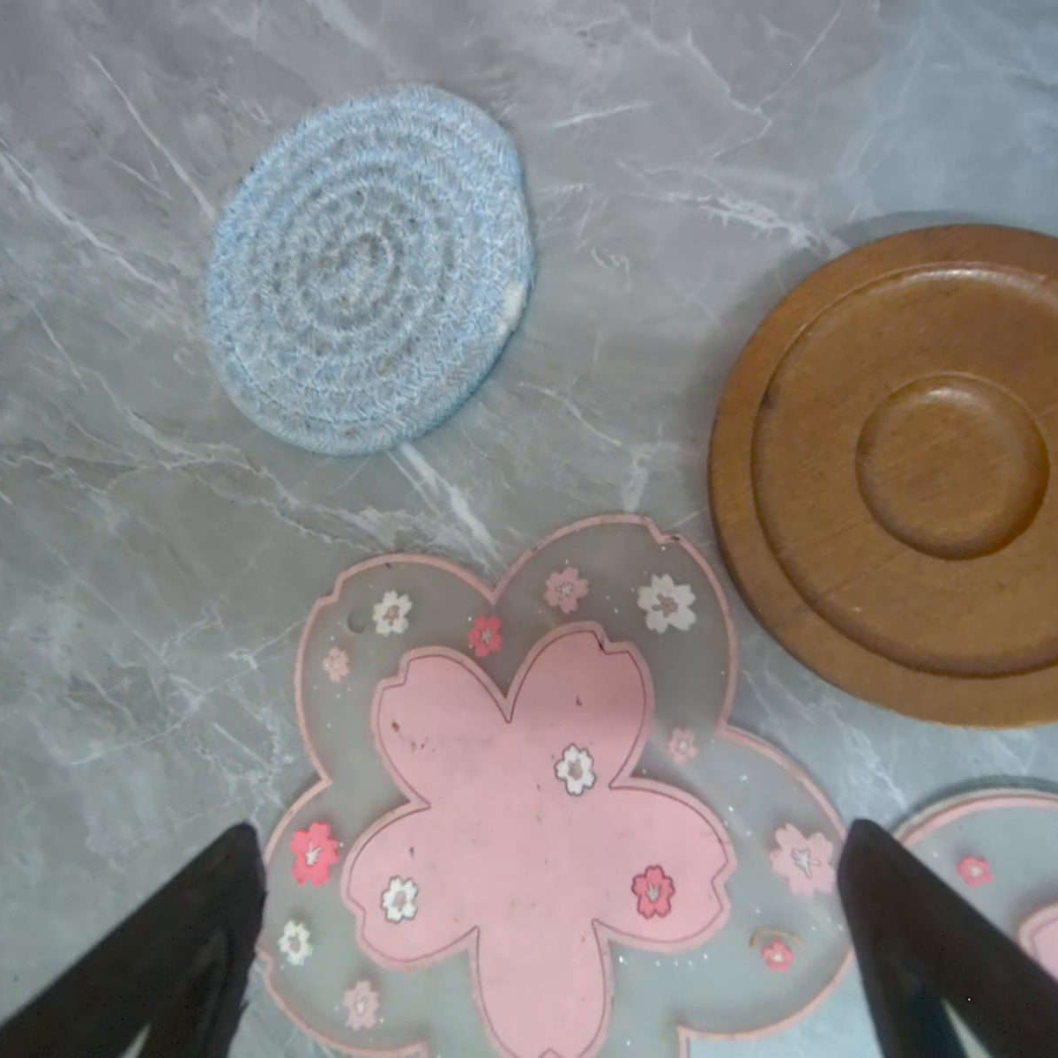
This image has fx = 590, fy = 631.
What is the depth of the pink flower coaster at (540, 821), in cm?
15.5
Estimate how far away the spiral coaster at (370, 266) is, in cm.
16.9
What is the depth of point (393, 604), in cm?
16.6
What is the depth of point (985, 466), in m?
0.140
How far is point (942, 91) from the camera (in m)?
0.157
